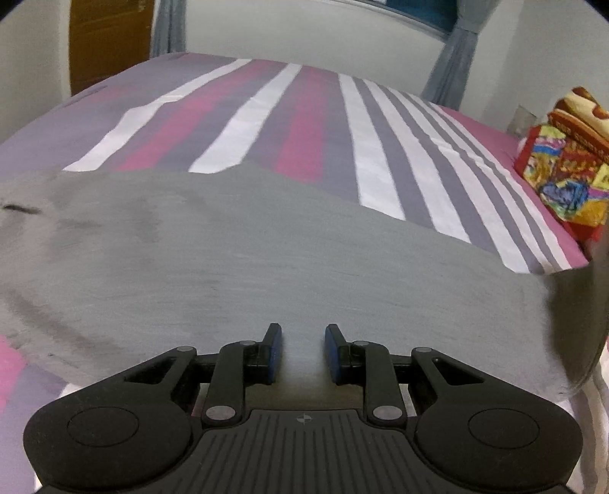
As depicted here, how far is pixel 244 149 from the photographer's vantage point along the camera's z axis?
0.350 m

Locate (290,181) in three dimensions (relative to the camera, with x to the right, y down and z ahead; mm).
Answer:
(-19, -88, 298)

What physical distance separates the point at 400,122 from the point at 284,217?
1.745ft

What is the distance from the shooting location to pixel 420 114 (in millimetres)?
744

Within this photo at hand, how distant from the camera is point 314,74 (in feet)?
2.813

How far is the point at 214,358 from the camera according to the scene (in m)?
0.092

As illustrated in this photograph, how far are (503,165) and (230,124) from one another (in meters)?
0.751

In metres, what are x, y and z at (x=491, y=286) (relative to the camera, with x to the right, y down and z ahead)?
(0.209, 0.028, 0.272)

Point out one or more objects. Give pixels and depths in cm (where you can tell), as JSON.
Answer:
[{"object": "bed", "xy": [267, 114], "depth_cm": 45.6}, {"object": "bright patterned pillow", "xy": [563, 178]}, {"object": "grey pants", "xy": [267, 258], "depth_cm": 22.5}]

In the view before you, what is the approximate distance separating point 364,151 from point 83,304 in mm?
424

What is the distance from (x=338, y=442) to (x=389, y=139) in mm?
545

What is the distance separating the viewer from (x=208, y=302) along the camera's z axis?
18.9 cm

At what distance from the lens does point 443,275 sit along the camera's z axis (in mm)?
263

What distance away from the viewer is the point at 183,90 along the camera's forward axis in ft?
1.664

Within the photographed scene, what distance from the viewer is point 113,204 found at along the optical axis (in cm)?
23.0

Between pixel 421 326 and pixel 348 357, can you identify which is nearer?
pixel 348 357

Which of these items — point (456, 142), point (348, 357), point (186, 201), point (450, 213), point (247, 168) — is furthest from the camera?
point (456, 142)

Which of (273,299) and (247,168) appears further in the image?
(247,168)
